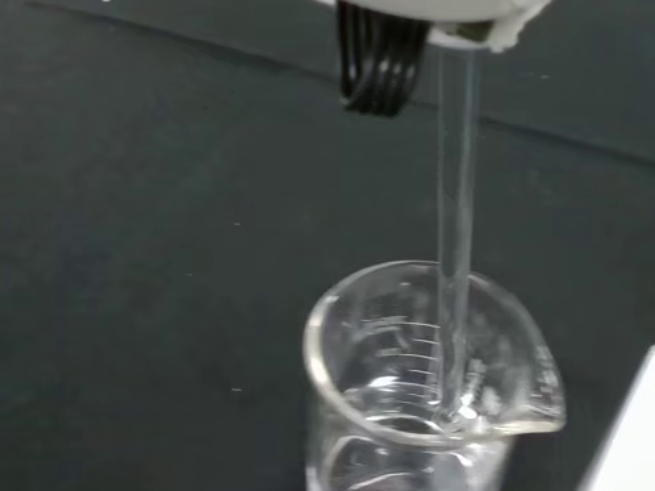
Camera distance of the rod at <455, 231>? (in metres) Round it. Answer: The depth is 0.40 m.
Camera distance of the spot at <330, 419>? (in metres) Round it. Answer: The depth is 0.23 m.
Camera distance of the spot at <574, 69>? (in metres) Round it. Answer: The depth is 0.51 m.
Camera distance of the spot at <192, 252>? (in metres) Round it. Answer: The depth is 0.39 m.
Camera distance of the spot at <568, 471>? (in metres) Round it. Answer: The depth is 0.31 m.
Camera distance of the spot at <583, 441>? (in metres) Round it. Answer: The depth is 0.32 m.
